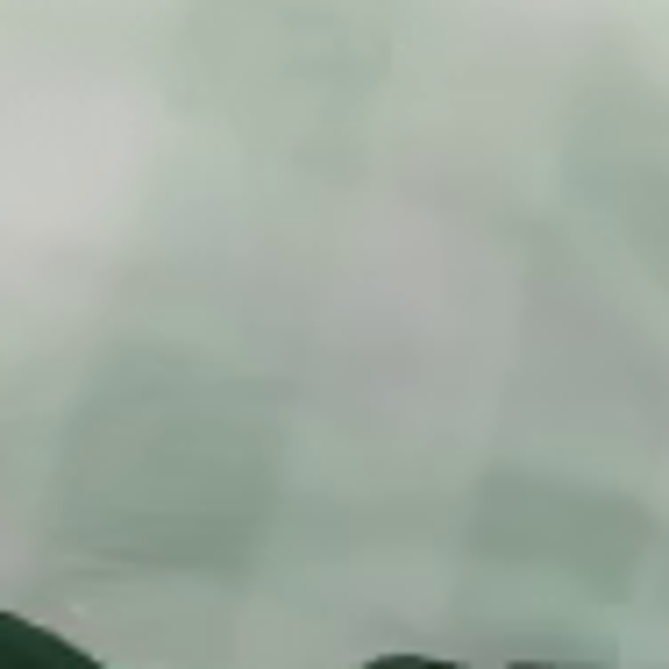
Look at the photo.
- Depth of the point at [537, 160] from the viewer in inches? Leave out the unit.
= 12.6
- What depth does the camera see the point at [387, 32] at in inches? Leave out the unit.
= 12.3
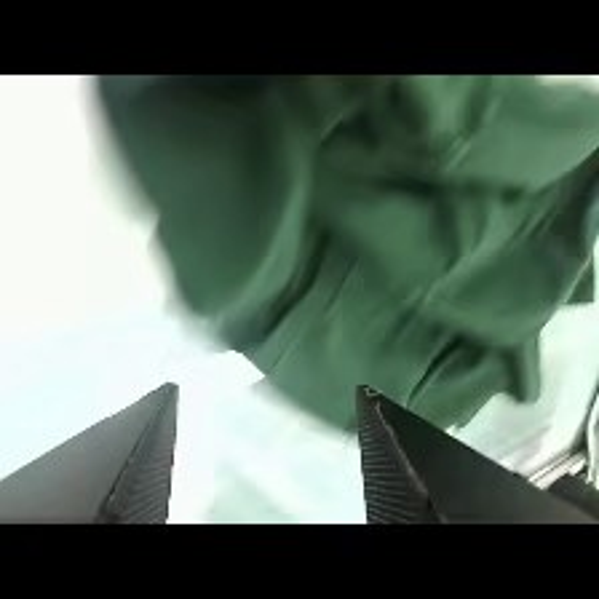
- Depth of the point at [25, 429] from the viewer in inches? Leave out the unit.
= 11.3
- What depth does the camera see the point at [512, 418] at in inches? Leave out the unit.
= 23.9
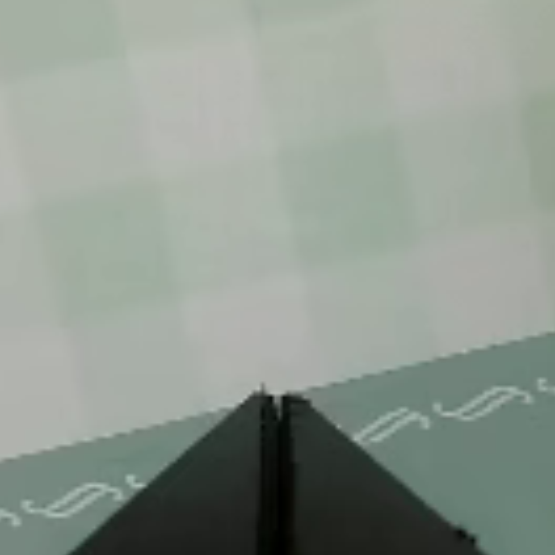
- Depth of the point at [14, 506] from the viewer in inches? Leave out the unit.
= 13.1
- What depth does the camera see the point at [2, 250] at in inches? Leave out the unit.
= 12.5
